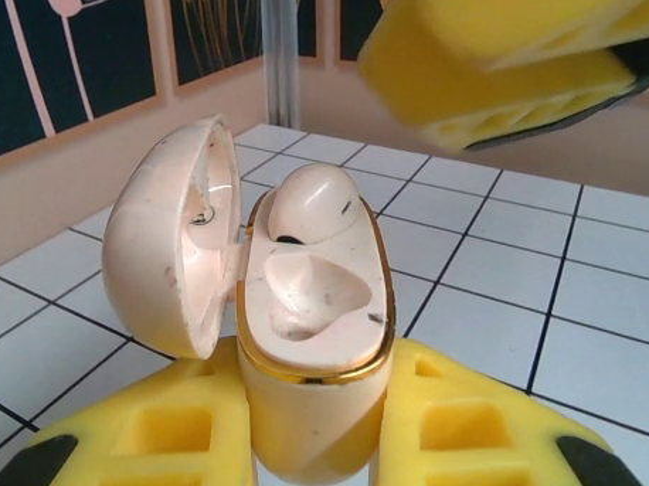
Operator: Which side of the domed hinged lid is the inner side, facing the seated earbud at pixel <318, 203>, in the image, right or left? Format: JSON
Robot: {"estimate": "right"}
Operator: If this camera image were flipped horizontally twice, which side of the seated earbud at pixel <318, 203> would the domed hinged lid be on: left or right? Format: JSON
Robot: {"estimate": "left"}
